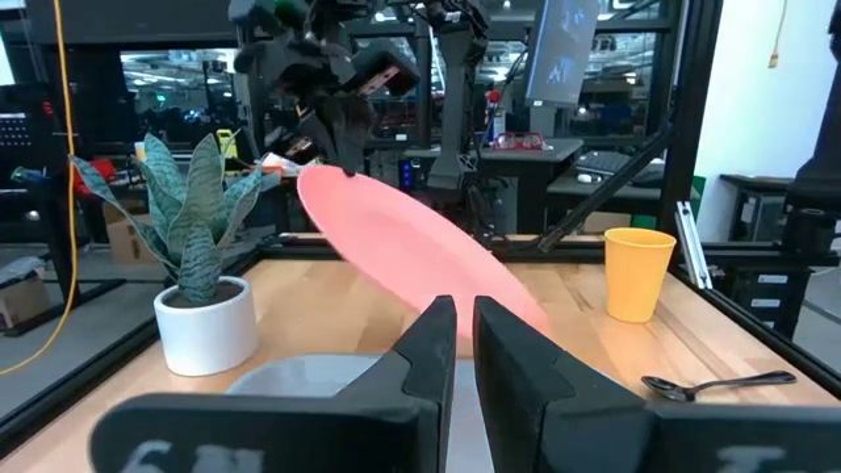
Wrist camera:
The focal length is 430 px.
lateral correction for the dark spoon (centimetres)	22.5 right
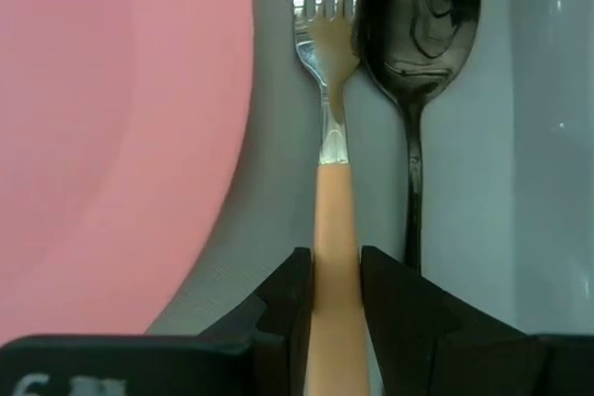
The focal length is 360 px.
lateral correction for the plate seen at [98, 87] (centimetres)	7.3 left
